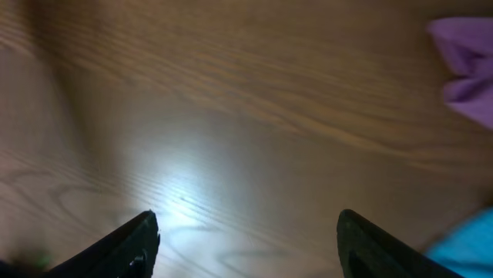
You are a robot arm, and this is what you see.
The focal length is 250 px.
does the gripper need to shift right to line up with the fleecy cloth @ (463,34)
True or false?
True.

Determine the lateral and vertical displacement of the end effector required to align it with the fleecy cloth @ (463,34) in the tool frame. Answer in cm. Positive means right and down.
[26.3, -6.0]

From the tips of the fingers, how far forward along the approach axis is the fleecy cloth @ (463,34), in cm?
25.5

